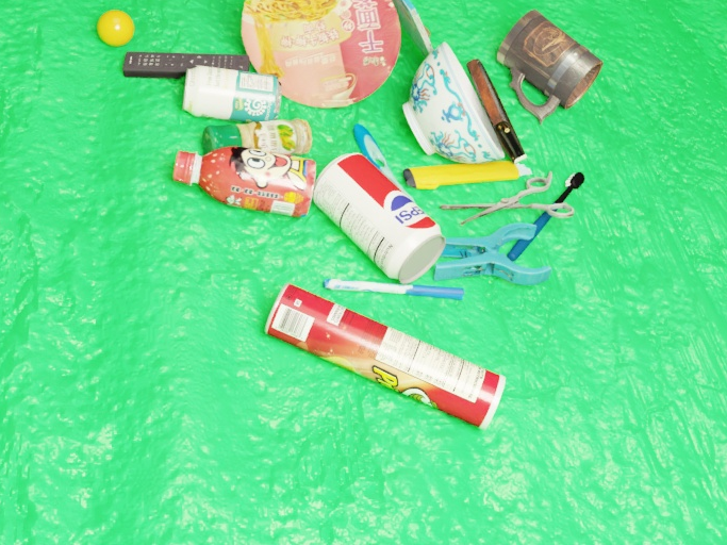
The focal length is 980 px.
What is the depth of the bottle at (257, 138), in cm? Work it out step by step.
Edges: (202, 136), (312, 136)
Actual size parallel to the image plane: about 11.6 cm
Size in the image = 312 - 202 = 110 px
Depth = focal length * actual size / size in the image = 980 * 11.6 / 110 = 103.3 cm
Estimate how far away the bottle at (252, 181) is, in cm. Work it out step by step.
Edges: (174, 165), (314, 190)
Actual size parallel to the image plane: about 14.1 cm
Size in the image = sqrt((314 - 174)^2 + (190 - 165)^2) = 142 px
Depth = focal length * actual size / size in the image = 980 * 14.1 / 142 = 97.3 cm
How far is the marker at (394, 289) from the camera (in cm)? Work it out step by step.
Edges: (324, 284), (463, 294)
Actual size parallel to the image plane: about 13.8 cm
Size in the image = sqrt((463 - 324)^2 + (294 - 284)^2) = 139 px
Depth = focal length * actual size / size in the image = 980 * 13.8 / 139 = 97.3 cm
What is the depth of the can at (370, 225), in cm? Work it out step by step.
Edges: (326, 165), (431, 268)
Actual size parallel to the image plane: about 14.6 cm
Size in the image = sqrt((431 - 326)^2 + (268 - 165)^2) = 147 px
Depth = focal length * actual size / size in the image = 980 * 14.6 / 147 = 97.3 cm
